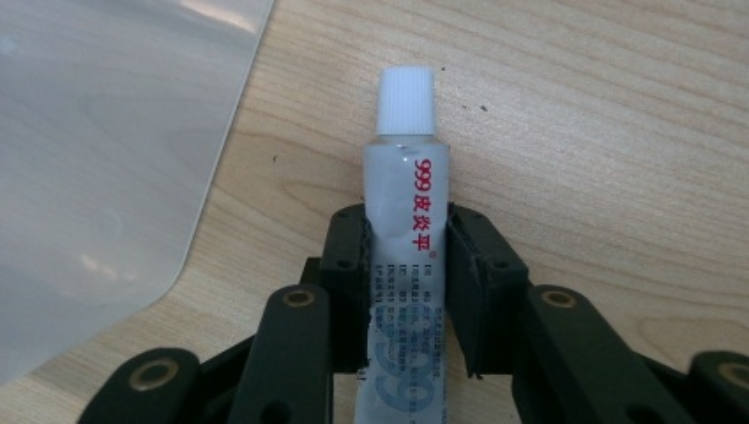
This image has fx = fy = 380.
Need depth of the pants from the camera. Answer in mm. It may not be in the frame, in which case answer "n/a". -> n/a
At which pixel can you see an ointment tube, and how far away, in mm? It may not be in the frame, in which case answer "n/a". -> (407, 257), 85 mm
